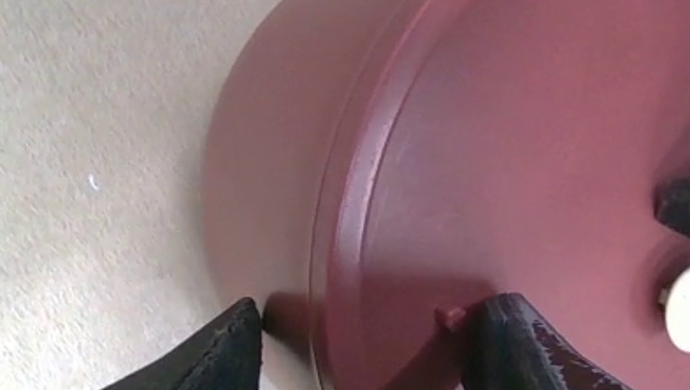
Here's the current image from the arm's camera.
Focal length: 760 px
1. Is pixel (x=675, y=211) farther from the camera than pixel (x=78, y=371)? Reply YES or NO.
NO
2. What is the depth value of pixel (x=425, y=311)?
Pixel (x=425, y=311) sits about 13.9 cm away.
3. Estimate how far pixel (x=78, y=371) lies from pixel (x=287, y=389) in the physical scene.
My estimate is 8.2 cm.
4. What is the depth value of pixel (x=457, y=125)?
Around 13.4 cm.
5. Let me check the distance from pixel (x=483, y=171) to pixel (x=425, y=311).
Around 2.8 cm.
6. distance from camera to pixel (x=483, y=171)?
Around 13.9 cm.
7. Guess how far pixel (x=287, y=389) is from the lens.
Roughly 14.8 cm.
